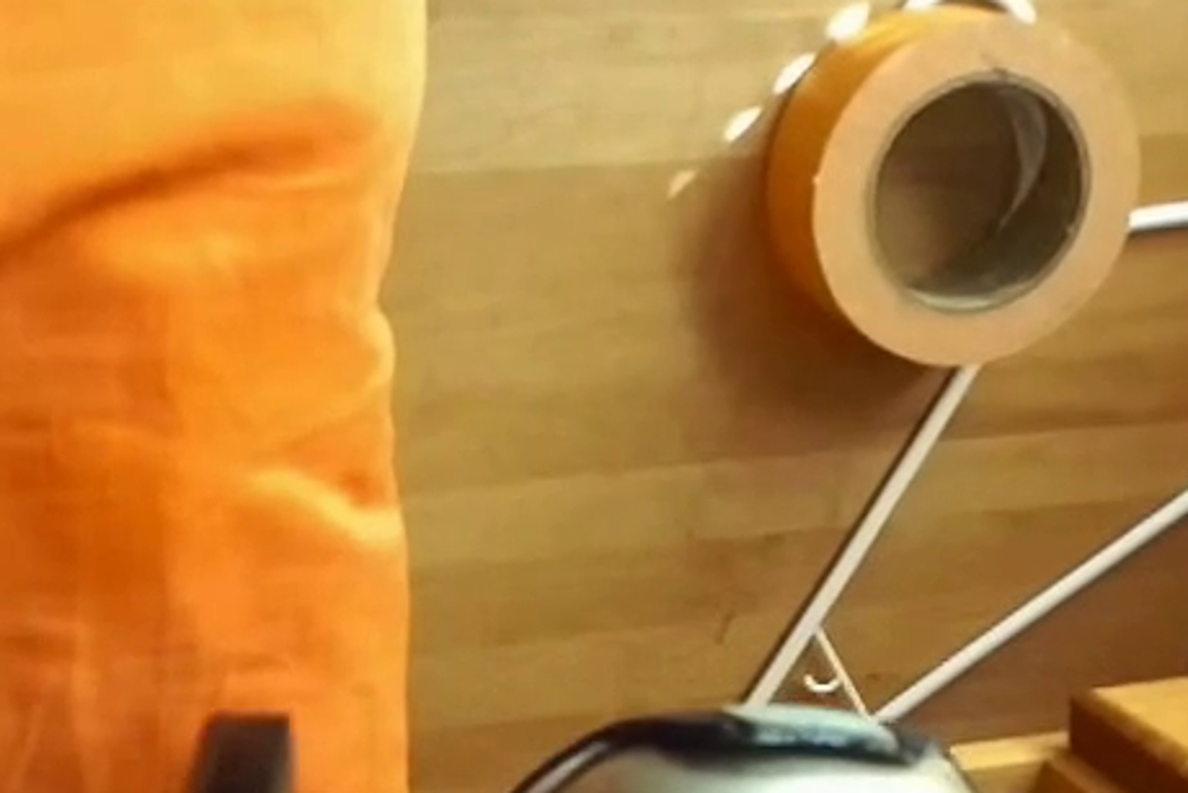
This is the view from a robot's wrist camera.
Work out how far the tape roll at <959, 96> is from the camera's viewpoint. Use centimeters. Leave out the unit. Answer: 67.3
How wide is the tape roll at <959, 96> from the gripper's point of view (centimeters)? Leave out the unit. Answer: 12.7
